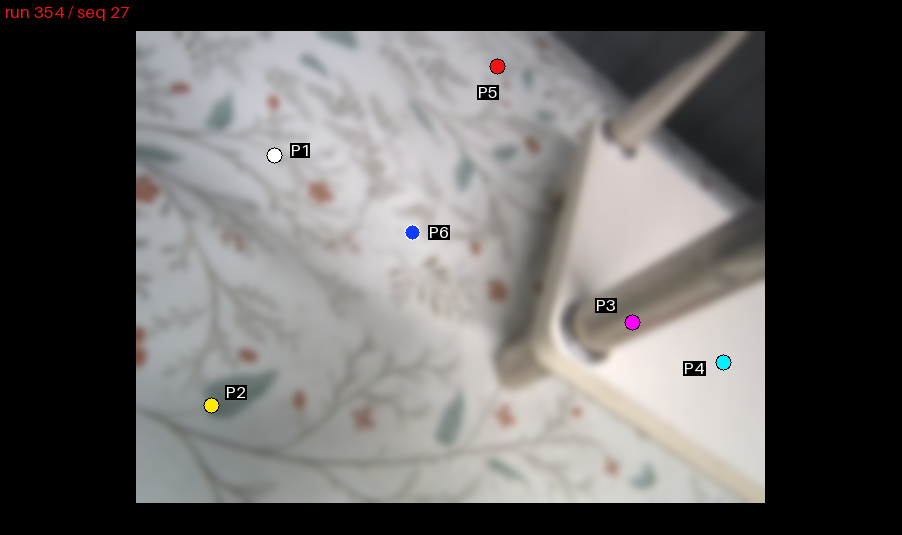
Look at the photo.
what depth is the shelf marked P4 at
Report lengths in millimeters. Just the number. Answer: 252
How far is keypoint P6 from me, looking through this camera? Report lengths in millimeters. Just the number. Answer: 268
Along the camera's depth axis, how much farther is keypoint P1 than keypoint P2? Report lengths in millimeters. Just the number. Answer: 74
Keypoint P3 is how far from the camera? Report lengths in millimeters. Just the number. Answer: 178
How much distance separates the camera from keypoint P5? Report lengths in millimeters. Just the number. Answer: 402
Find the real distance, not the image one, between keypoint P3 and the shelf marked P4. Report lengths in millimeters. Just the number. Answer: 117
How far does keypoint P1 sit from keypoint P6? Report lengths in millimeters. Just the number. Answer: 93
